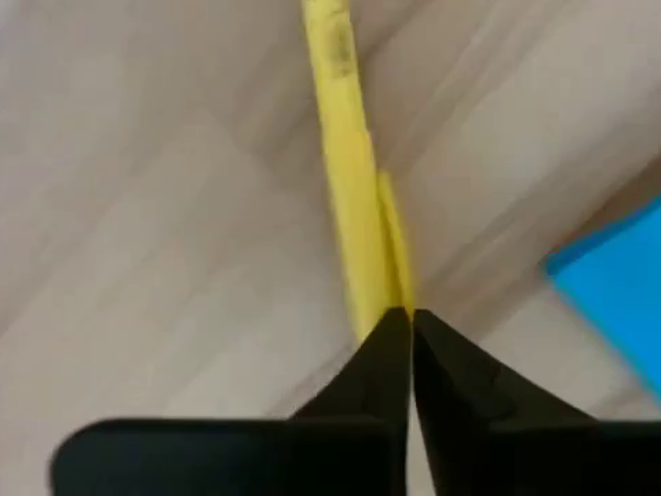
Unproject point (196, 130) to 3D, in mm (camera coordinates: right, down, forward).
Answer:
(-32, -28, 108)

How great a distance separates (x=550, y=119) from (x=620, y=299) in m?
0.044

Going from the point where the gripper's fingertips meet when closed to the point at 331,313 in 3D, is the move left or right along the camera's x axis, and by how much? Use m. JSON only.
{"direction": "left", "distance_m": 0.018}

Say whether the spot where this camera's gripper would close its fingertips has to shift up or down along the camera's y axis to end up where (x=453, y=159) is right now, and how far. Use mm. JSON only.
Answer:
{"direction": "up", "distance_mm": 40}

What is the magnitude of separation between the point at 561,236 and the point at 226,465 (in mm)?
95

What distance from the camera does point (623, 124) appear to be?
3.74 inches

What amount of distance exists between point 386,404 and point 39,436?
126 millimetres

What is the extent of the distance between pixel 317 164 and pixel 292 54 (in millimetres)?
25

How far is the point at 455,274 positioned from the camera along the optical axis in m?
0.109

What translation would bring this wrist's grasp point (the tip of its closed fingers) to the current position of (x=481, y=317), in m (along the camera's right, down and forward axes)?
(0.020, -0.001, 0.003)

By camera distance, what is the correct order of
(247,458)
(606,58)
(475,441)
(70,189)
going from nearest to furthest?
1. (247,458)
2. (475,441)
3. (606,58)
4. (70,189)

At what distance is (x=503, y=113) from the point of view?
0.322 ft

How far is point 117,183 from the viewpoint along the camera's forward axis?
0.374ft

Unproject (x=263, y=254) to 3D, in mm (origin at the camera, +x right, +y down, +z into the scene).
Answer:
(-17, 2, 114)

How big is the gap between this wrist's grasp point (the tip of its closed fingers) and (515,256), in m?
0.032

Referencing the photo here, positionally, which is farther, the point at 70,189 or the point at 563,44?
the point at 70,189

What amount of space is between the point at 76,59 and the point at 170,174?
0.033 m

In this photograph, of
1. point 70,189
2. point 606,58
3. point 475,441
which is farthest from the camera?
point 70,189

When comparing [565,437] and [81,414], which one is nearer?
[565,437]

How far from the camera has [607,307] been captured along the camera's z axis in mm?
97

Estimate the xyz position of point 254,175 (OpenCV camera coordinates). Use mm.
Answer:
(-18, -17, 109)

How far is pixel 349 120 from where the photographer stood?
0.324 ft

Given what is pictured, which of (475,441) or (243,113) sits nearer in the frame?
(475,441)

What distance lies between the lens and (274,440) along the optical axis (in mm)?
34

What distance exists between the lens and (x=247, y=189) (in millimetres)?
110

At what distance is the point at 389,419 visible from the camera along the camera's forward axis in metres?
0.056
